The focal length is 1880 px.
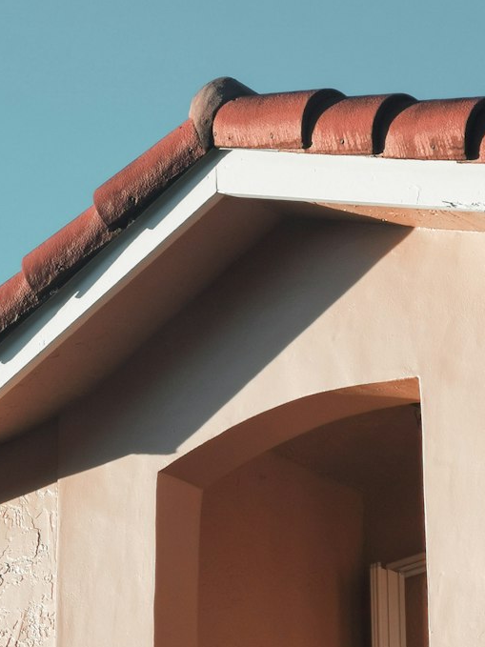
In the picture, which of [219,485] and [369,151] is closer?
[369,151]

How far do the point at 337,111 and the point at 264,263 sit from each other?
90 centimetres

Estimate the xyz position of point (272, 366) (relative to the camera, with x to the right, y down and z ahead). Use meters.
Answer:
(0.11, 0.15, 6.64)

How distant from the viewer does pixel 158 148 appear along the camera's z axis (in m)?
6.58

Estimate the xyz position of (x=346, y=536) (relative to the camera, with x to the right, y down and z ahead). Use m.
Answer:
(0.44, 0.91, 7.96)

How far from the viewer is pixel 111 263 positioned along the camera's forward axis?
6708mm

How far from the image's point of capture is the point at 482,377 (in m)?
5.91

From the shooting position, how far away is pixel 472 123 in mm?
5696

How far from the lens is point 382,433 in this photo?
7.65m

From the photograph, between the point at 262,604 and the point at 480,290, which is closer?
the point at 480,290

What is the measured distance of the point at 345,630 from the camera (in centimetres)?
773

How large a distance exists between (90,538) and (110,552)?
0.43ft

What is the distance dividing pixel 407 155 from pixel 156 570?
182cm

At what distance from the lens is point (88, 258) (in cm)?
674

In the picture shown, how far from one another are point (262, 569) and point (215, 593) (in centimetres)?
30

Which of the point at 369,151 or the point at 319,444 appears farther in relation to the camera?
the point at 319,444

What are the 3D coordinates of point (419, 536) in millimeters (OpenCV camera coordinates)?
(749, 902, 7899)

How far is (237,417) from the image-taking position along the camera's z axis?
6.66 metres

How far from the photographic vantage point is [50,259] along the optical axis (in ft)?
22.2

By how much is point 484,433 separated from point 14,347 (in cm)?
199

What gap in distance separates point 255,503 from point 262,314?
1129 mm
